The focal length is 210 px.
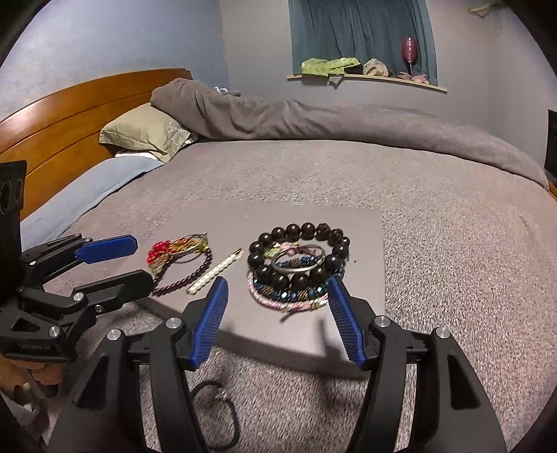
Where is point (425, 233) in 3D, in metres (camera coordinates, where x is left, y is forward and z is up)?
(-0.202, 0.239, -0.006)

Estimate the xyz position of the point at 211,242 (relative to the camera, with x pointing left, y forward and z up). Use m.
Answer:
(0.071, 0.228, -0.015)

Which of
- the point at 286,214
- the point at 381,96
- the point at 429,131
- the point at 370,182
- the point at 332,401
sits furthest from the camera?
the point at 381,96

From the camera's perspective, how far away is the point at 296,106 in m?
0.756

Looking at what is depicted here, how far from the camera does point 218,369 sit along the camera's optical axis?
0.144 metres

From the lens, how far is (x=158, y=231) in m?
0.268

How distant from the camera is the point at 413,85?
1397 mm

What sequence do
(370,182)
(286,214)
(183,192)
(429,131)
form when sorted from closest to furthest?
1. (286,214)
2. (370,182)
3. (183,192)
4. (429,131)

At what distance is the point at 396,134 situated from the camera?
568mm

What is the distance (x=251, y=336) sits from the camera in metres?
0.134

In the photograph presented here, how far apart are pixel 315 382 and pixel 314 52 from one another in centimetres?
263.5

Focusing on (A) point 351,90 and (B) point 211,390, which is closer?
(B) point 211,390

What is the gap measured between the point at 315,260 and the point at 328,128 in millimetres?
631

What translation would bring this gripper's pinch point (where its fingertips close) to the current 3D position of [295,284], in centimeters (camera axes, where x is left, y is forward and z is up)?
(-1.3, 2.5, -0.4)

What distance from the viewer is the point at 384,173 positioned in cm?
42.3

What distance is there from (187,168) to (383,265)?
2.065 feet

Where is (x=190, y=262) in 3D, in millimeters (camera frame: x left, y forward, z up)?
(87, 204, -35)

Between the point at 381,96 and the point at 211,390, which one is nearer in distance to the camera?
the point at 211,390

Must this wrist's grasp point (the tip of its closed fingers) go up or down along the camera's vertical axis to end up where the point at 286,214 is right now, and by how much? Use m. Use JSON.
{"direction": "up", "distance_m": 0.053}

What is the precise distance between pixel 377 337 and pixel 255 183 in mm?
404

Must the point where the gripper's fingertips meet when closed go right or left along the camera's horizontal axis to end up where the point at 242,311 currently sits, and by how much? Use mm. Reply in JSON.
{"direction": "left", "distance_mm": 26}

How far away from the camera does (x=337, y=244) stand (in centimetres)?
17.6

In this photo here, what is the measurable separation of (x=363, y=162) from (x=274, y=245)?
1.345ft

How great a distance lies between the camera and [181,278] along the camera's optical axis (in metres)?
0.186

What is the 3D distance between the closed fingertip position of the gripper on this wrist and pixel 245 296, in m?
0.046

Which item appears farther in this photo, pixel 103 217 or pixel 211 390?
pixel 103 217

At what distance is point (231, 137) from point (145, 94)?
2.566ft
